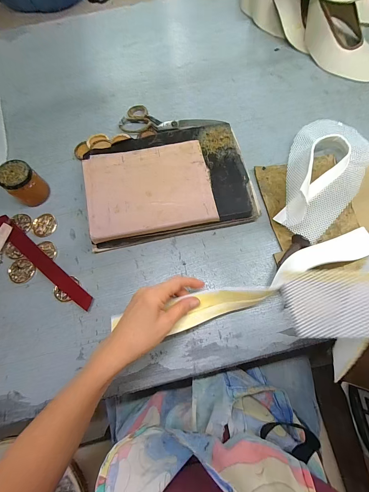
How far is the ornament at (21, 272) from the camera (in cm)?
41.8
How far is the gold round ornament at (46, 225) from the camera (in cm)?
44.4
